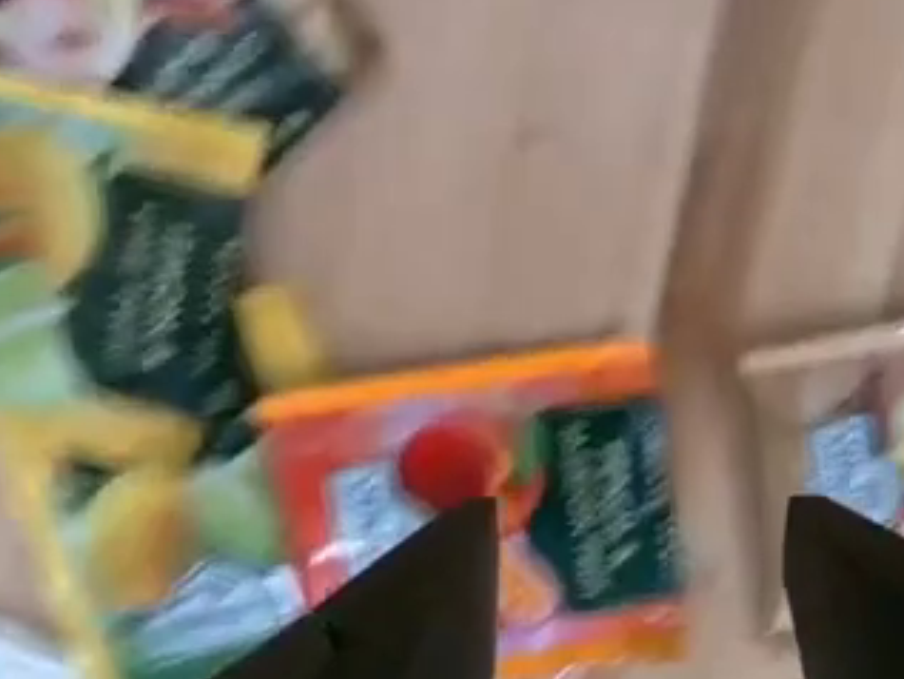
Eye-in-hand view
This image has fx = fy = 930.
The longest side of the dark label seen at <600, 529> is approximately 4.0 cm.
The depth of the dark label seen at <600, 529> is 18.2 cm.
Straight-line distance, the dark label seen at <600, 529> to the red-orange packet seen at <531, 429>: 2.4 cm.
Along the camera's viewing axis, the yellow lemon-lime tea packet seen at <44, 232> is 16.5 cm out.
